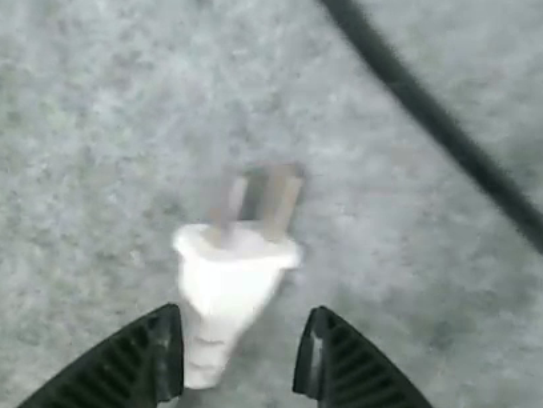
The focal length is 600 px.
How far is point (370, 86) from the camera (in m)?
0.12
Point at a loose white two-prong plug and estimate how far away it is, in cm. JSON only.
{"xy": [224, 279], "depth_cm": 12.2}
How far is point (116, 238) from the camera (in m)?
0.13
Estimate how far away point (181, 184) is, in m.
0.13
